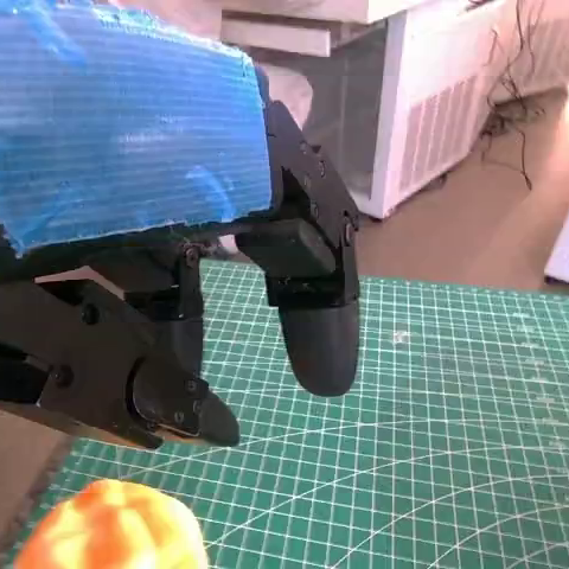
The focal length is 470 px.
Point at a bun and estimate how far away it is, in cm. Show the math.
Location: (109, 532)
Endpoints: (37, 523), (198, 523)
Apparent size = 198 - 37 = 161 px
Real size ~ 6.0 cm
Depth = focal length * real size / apparent size = 470 * 6.0 / 161 = 17.5 cm
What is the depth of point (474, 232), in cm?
150.0
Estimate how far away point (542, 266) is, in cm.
136.0
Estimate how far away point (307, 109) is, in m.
1.346
